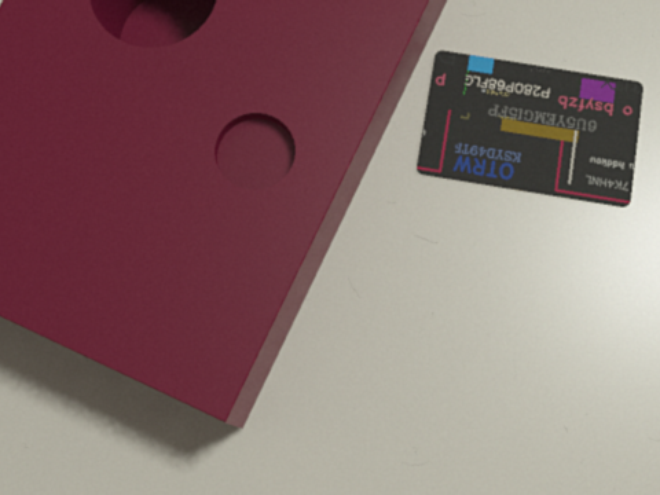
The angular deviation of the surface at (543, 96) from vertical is 90°.
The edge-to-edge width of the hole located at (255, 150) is 2.8 cm.
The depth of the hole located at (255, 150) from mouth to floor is 0.6 cm.
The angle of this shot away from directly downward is 13°.
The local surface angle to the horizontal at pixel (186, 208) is 0°.
